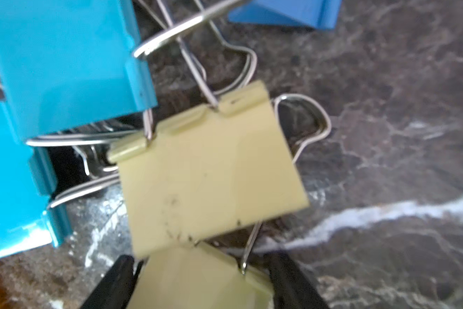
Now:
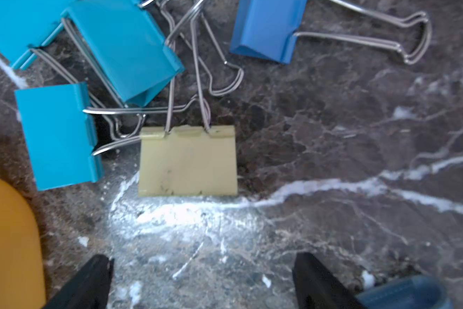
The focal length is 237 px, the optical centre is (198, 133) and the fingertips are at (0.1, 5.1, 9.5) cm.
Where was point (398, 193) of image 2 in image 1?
out of view
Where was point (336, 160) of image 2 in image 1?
[411, 174]
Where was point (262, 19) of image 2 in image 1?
out of view
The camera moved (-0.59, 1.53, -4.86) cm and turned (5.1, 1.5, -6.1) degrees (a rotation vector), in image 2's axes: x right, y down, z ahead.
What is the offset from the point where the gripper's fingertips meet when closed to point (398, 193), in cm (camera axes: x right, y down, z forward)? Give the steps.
In image 1: out of view, so can't triangulate
Depth by eye ≈ 13.4 cm
Right of the camera ≈ 11.4 cm
Down from the camera ≈ 3.2 cm
From the fingertips = (right, down, depth) − fingertips = (11.4, 3.2, 13.4) − (0.1, 5.1, 9.5) = (11.3, -1.9, 3.9) cm
Would closing now pinch that exact spot? no
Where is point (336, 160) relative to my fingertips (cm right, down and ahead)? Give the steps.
In image 1: (411, 174)
Lens distortion: small
Corrected for the turn = (411, 174) rotated by (-5.1, -1.5, 6.1) degrees = (398, 217)
Parallax in x = 398 − 336 = 62 px
Pixels from centre = 398 − 198 = 200 px
Depth = (focal length × move right − pixels from centre × move ahead) ÷ parallax = (237 × (-0.59) − 200 × (-4.86)) ÷ 62 = (-139.83 − (-972)) ÷ 62 = 832.17 ÷ 62 = 13.4 cm
Right of the camera = (x − centre x) × depth ÷ focal length = (336 − 198) × 13.4 ÷ 237 = 7.8 cm
Down from the camera = (y − centre y) × depth ÷ focal length = (160 − 133) × 13.4 ÷ 237 = 1.5 cm
From the fingertips = (right, down, depth) − fingertips = (7.8, 1.5, 13.4) − (0.1, 5.1, 9.5) = (7.7, -3.6, 3.9) cm
Would closing now pinch that exact spot? no
